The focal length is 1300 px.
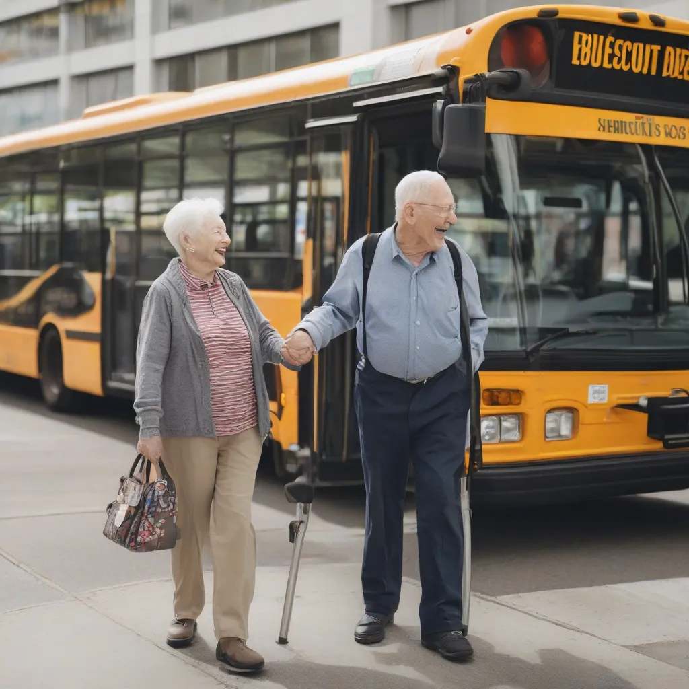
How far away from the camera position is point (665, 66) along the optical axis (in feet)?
23.4

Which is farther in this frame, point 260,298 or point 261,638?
point 260,298

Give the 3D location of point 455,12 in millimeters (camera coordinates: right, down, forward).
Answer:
(2092, -6238, 24516)

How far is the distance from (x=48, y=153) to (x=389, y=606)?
8.50 metres

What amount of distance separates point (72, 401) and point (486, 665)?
815 cm

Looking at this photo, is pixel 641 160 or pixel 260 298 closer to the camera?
pixel 641 160

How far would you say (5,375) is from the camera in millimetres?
16562

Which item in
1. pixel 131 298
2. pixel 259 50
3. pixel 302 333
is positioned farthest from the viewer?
pixel 259 50

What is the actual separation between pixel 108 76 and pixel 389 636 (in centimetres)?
3335

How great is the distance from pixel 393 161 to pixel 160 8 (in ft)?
91.5

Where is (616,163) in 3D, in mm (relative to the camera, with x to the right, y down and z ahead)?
(1445, -959, 6930)

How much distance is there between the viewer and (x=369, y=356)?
4988mm

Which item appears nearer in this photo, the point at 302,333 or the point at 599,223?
the point at 302,333

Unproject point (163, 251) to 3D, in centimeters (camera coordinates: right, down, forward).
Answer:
(-140, -71, 1007)

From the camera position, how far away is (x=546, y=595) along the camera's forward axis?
19.3ft

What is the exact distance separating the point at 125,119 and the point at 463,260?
6.37 meters

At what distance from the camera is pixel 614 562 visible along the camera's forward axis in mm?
6613

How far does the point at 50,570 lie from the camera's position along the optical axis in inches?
251

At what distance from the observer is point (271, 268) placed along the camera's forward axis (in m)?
8.48

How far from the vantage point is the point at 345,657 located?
16.0ft

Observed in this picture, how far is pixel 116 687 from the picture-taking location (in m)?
4.51

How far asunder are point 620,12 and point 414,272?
2759 millimetres

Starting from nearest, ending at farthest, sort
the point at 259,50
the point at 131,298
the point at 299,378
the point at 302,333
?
the point at 302,333
the point at 299,378
the point at 131,298
the point at 259,50
